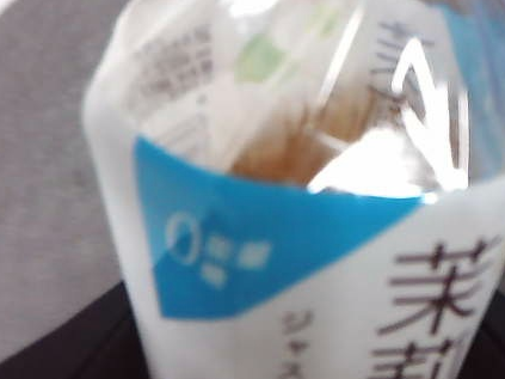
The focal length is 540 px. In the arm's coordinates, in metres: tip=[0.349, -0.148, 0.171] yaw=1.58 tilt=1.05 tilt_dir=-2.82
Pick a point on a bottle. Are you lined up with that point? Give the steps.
Bottle: at (328, 201)
Spot straight below the gripper: (304, 261)
Error right in the image ≈ 0.035 m
Error up in the image ≈ -0.022 m (as if seen from straight overhead; perspective puts the point's pixel above the landing spot)
Image right, in the arm's axes = (cos(yaw), sin(yaw)) = (cos(1.58), sin(1.58)) = (-0.009, 1.000)
Image up, in the arm's axes = (-sin(yaw), cos(yaw)) = (-1.000, -0.009)
Move = error right * image right + error up * image up = 0.035 * (-0.009, 1.000) + (-0.022) * (-1.000, -0.009) = (0.022, 0.035) m
Target = tip + move = (0.349, -0.148) + (0.022, 0.035) = (0.371, -0.113) m
Length of the move = sqrt(0.022^2 + 0.035^2) = 0.041 m
Lined up (within 0.02 m)? 0.041 >= 0.02, so no
